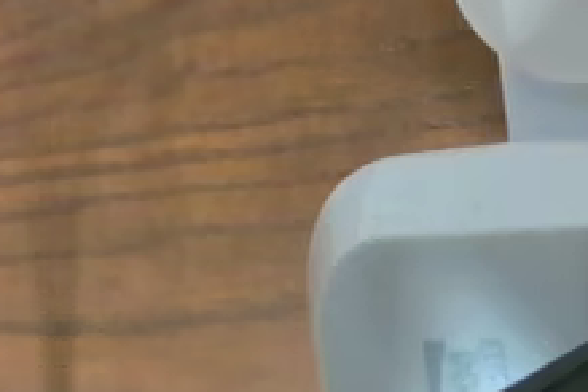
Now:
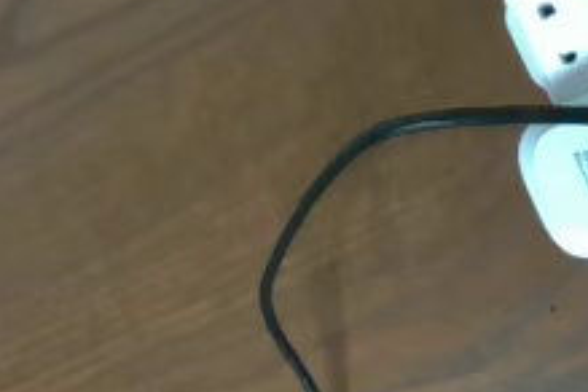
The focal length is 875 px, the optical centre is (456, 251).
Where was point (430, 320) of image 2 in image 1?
[206, 377]
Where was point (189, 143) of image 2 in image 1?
out of view
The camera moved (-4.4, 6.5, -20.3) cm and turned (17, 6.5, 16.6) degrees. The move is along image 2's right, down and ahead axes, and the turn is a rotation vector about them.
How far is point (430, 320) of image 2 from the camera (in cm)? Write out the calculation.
Match in image 1: (206, 377)
Lens distortion: small
Corrected for the turn = (206, 377) rotated by (-17, -6.5, -16.6) degrees = (157, 766)
Disparity in y = 766 − 320 = 446 px
Pixels from centre = 766 − 251 = 515 px
Depth = (focal length × move down − pixels from centre × move ahead) ÷ disparity = (875 × 6.5 − 515 × (-20.3)) ÷ 446 = (5687.5 − (-10454.5)) ÷ 446 = 16142 ÷ 446 = 36.2 cm
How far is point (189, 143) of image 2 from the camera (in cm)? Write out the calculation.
Match in image 1: out of view, so can't triangulate
Depth ≈ 39.5 cm
